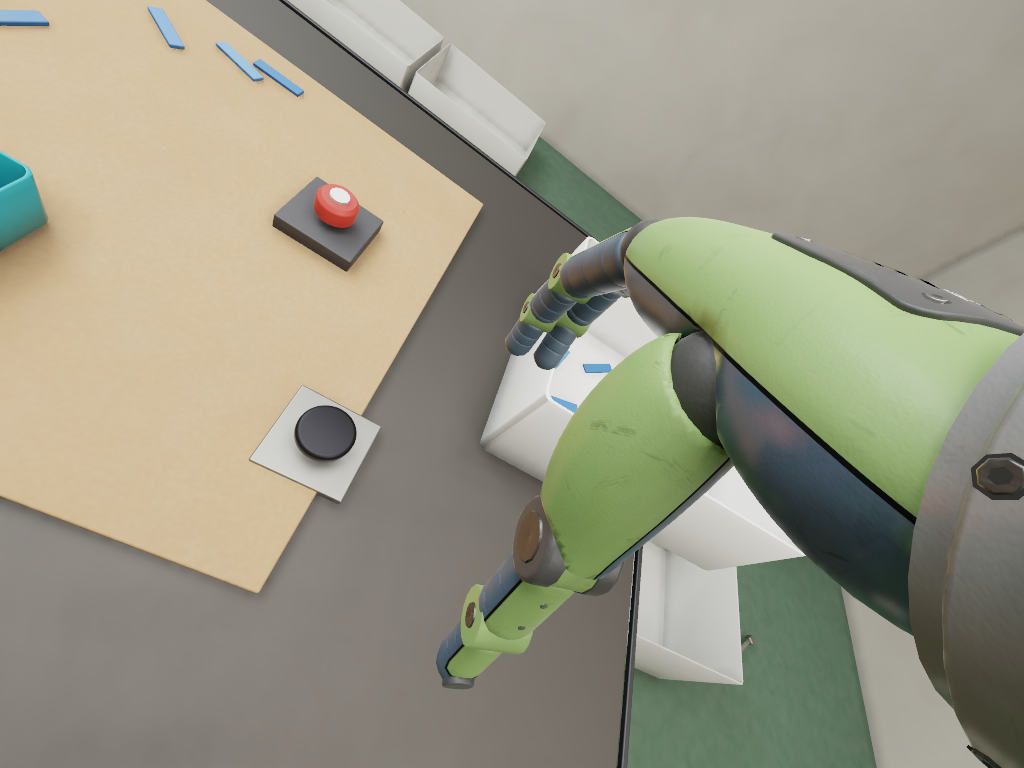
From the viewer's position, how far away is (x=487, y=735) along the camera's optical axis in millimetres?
391

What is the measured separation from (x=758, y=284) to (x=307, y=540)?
40.9 centimetres

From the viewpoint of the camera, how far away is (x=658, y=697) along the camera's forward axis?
4.332ft

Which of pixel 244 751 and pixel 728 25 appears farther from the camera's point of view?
pixel 728 25

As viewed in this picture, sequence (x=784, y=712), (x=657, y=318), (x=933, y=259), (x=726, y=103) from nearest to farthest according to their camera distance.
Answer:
1. (x=657, y=318)
2. (x=784, y=712)
3. (x=726, y=103)
4. (x=933, y=259)

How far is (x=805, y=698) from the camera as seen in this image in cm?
163.9

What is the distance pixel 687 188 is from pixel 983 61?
1181 mm

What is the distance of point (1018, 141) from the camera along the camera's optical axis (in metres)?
1.98

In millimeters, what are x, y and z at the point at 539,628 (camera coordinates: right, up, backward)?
(28, -252, -459)

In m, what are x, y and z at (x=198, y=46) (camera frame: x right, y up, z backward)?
(-0.386, 0.415, -0.547)

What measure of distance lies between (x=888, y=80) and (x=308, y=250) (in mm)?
2633

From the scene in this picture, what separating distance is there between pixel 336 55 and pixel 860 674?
2706 millimetres

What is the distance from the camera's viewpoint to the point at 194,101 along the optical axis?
20.04 inches

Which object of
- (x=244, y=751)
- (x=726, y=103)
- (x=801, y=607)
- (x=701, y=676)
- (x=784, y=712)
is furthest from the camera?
(x=726, y=103)

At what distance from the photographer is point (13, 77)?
1.364 ft

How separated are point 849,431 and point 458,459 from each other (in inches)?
18.19

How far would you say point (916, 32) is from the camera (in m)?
1.81

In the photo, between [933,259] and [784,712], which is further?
[933,259]

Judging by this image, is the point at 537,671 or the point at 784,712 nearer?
the point at 537,671

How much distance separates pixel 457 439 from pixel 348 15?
2397 millimetres

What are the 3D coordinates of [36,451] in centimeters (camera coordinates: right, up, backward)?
(-33.4, -4.7, -31.2)

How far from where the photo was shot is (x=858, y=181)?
7.392 ft

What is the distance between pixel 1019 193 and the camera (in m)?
2.12
